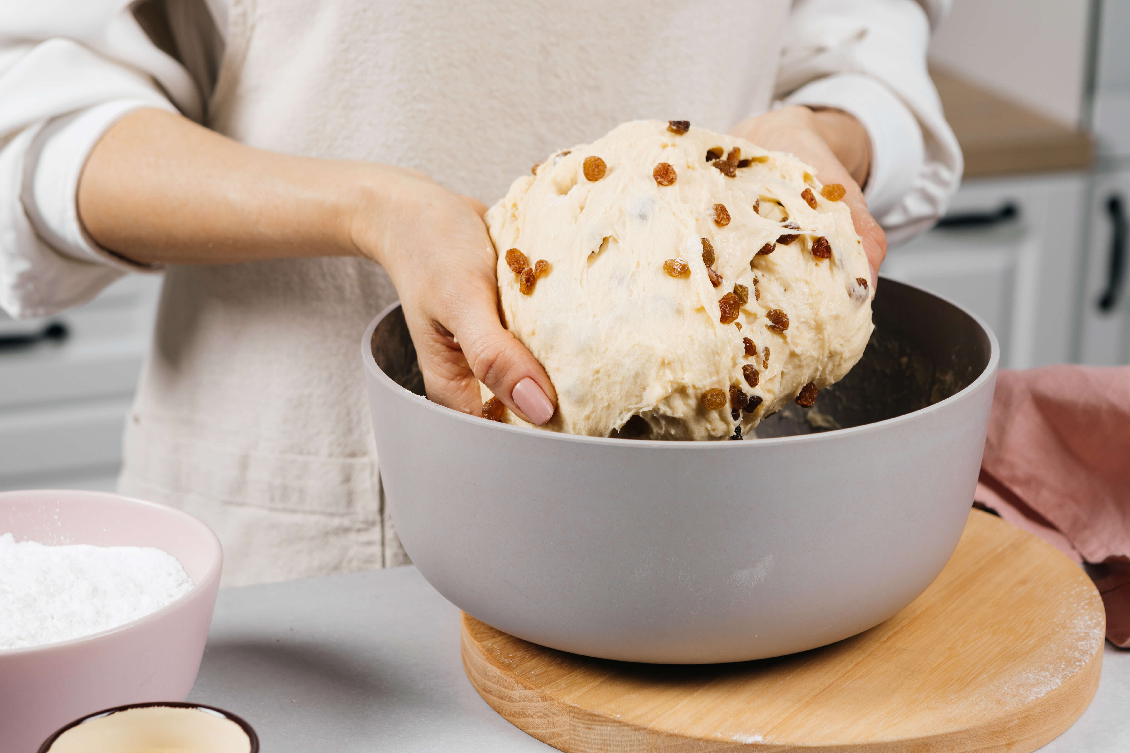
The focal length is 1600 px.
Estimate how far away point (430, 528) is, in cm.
69.7
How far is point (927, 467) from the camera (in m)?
0.66
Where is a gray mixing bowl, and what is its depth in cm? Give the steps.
Location: (696, 501)
Edge pixels: (398, 533), (976, 474)
Size in the image = √((976 - 398)² + (533 - 474)²) = 581 px
Real size ≈ 24.1 cm
Depth = focal length · real size / size in the image = 1600 · 24.1 / 581 = 66.4 cm
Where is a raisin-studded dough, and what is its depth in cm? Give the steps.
Location: (665, 287)
Edge pixels: (498, 260), (868, 304)
Size in the image = √((868 - 498)² + (304 - 260)²) = 373 px
Real size ≈ 16.6 cm
Depth = focal length · real size / size in the image = 1600 · 16.6 / 373 = 71.2 cm
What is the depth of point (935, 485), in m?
0.67
